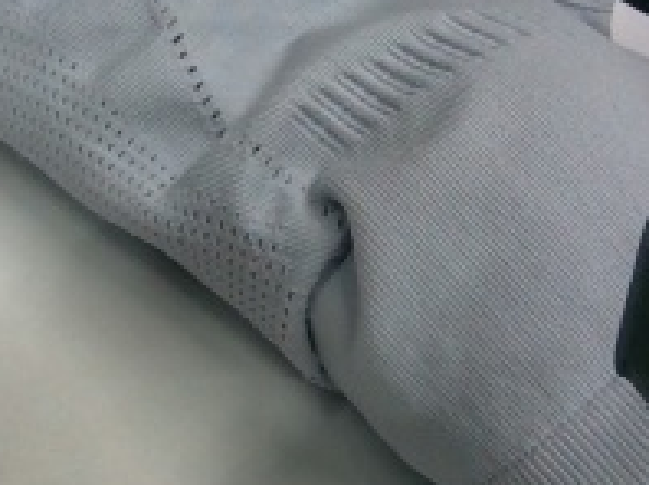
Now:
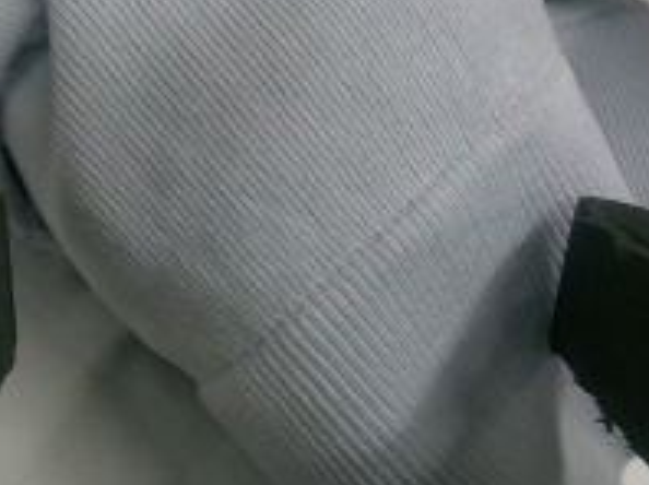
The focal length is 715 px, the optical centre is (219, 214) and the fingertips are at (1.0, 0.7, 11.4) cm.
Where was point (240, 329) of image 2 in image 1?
[490, 461]
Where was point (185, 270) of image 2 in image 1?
[450, 419]
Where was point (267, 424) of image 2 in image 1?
out of view
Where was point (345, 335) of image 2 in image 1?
[568, 471]
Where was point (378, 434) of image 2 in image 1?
out of view
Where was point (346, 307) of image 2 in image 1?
[567, 451]
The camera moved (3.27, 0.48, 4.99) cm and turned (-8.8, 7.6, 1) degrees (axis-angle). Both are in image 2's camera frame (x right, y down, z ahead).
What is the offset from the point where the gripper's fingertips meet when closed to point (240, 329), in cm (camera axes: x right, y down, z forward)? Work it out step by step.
Same point in image 1: (490, 461)
Lens distortion: small
With the camera's turn undone = (490, 461) rotated by (8.8, -7.6, -1) degrees = (381, 333)
Shift in x = 381 − 240 = 141 px
Pixels from centre = 381 − 219 = 162 px
Depth = (focal length × move right − pixels from centre × move ahead) / shift = (715 × 3.27 − 162 × 4.99) / 141 = (2338.05 − 808.38) / 141 = 1529.67 / 141 = 10.8 cm
Right of the camera = (x − centre x) × depth / focal length = (240 − 219) × 10.8 / 715 = 0.3 cm
Down from the camera = (y − centre y) × depth / focal length = (329 − 214) × 10.8 / 715 = 1.7 cm
From the fingertips = (right, down, depth) − fingertips = (0.3, 1.7, 10.8) − (1.0, 0.7, 11.4) = (-0.7, 1.0, -0.6) cm
Would closing now pinch that exact spot? yes
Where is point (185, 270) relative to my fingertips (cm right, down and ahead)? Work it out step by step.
Same point in image 1: (450, 419)
Lens distortion: small
With the camera's turn undone = (450, 419) rotated by (8.8, -7.6, -1) degrees = (346, 297)
Shift in x = 346 − 185 = 161 px
Pixels from centre = 346 − 219 = 127 px
Depth = (focal length × move right − pixels from centre × move ahead) / shift = (715 × 3.27 − 127 × 4.99) / 161 = (2338.05 − 633.73) / 161 = 1704.32 / 161 = 10.6 cm
Right of the camera = (x − centre x) × depth / focal length = (185 − 219) × 10.6 / 715 = -0.5 cm
Down from the camera = (y − centre y) × depth / focal length = (270 − 214) × 10.6 / 715 = 0.8 cm
From the fingertips = (right, down, depth) − fingertips = (-0.5, 0.8, 10.6) − (1.0, 0.7, 11.4) = (-1.5, 0.1, -0.8) cm
Would closing now pinch that exact spot? yes
